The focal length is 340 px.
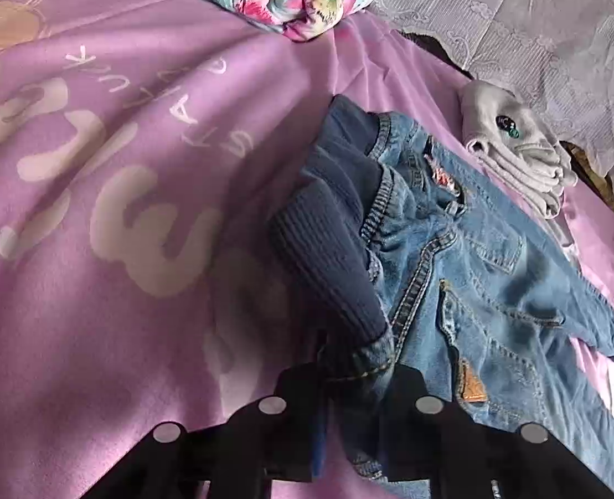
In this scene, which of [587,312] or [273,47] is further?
[587,312]

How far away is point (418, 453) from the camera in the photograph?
6.5 cm

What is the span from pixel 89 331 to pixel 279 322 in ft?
0.253

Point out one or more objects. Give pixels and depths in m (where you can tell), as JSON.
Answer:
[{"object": "purple bedsheet", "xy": [93, 236], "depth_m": 0.111}, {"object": "lace-covered headboard", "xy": [574, 4]}, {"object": "dark ribbed waistband", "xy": [330, 253]}]

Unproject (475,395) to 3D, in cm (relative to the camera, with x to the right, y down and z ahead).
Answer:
(8.7, 7.8, 15.1)

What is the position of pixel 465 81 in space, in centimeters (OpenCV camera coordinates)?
(33.7, -37.5, 62.5)

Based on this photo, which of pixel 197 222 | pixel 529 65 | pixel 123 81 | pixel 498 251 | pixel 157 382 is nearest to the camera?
pixel 157 382

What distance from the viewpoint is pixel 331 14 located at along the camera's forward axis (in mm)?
345

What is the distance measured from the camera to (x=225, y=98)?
7.78 inches

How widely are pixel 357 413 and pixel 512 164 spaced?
489mm

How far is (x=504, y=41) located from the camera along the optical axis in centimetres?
57.8

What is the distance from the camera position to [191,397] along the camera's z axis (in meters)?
0.106

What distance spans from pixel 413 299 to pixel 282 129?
5.32 inches

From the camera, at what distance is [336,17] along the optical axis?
1.208 feet

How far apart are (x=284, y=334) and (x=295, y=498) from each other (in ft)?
0.226

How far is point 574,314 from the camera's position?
0.982 ft

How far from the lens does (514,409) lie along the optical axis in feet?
0.517

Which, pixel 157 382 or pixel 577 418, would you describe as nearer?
pixel 157 382
